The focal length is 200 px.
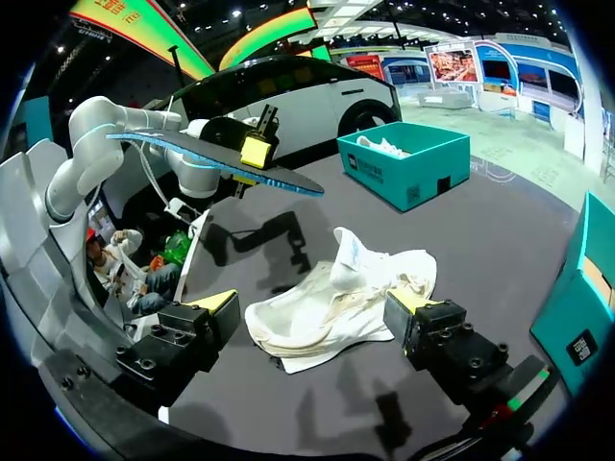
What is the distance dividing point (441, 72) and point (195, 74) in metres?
7.474

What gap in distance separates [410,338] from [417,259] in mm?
231

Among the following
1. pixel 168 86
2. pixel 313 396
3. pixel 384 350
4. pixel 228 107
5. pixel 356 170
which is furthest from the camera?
pixel 168 86

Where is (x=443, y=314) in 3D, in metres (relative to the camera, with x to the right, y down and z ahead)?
(0.055, 0.038, 0.064)

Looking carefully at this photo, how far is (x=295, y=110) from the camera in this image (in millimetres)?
2275

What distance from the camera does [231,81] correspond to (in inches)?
75.77

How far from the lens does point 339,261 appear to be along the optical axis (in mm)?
192

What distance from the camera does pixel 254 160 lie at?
17.4cm

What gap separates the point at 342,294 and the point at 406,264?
119 millimetres

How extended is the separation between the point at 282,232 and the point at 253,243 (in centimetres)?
9.1

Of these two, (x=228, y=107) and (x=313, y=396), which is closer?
(x=313, y=396)

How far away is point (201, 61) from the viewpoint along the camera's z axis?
3.929 metres

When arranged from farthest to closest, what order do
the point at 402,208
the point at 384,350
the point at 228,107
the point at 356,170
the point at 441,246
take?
the point at 228,107
the point at 356,170
the point at 402,208
the point at 441,246
the point at 384,350

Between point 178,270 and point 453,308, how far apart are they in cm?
155.3

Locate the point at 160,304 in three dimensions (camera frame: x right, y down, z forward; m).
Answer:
(-0.971, 0.546, 0.987)

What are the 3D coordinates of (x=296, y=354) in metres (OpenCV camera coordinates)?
(-0.017, 0.169, 0.218)

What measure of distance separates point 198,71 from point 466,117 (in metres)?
7.298

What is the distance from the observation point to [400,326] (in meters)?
0.087

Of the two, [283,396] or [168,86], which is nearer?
[283,396]

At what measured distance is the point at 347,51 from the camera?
15.214ft

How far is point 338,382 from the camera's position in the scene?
21.0 centimetres

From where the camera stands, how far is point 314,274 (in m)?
0.257

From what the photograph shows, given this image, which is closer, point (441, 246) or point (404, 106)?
point (441, 246)
